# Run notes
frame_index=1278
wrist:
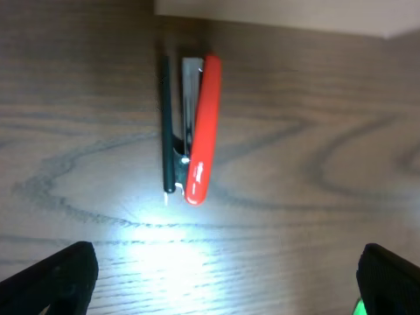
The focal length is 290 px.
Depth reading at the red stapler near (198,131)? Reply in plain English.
Its depth is about 190 mm.
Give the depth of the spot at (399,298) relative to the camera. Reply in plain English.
Depth: 72 mm.
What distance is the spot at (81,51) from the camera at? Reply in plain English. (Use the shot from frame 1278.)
It's about 189 mm away.
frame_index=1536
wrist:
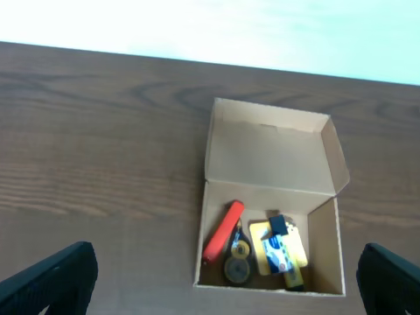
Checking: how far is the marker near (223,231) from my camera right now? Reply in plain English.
About 432 mm.
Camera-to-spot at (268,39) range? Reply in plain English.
Roughly 577 mm from the viewpoint.
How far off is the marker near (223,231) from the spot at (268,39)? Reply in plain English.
It comes to 395 mm.
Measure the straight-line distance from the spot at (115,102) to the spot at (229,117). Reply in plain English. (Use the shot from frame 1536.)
They're about 236 mm apart.
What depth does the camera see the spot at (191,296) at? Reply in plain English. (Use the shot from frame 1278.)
It's 236 mm away.
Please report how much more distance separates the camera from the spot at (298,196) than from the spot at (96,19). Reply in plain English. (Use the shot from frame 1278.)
Roughly 52 mm farther from the camera.
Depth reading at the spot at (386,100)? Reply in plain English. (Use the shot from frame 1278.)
240 mm, roughly.
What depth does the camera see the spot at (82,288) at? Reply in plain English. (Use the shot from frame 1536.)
Close to 93 mm.
